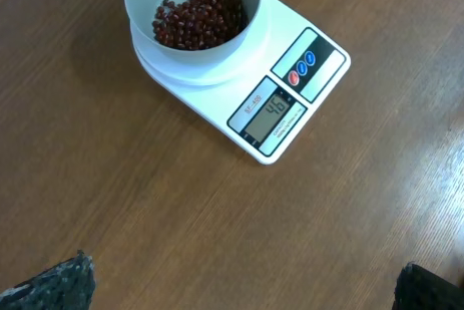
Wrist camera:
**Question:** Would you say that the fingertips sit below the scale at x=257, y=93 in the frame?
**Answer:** yes

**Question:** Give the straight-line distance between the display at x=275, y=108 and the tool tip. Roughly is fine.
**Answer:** approximately 0.26 meters

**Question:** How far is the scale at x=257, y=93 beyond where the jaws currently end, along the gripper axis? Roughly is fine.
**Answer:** approximately 0.26 meters

